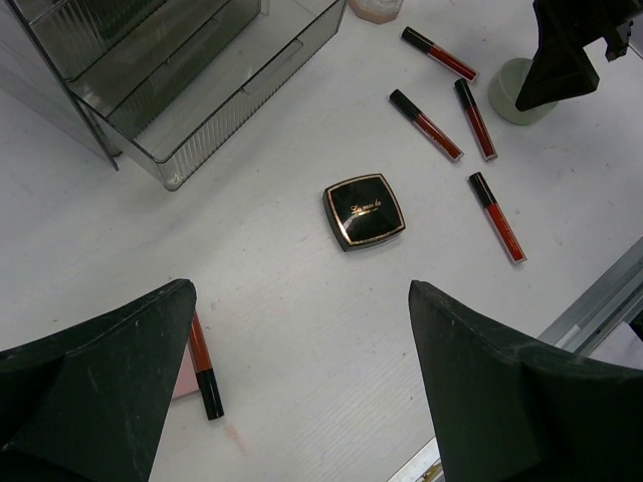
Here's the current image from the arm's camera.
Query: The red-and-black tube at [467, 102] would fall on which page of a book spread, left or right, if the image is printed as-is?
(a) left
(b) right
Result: b
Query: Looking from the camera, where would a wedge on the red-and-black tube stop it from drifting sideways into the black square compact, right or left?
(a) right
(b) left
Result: b
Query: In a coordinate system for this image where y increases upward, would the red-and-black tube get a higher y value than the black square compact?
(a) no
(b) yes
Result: b
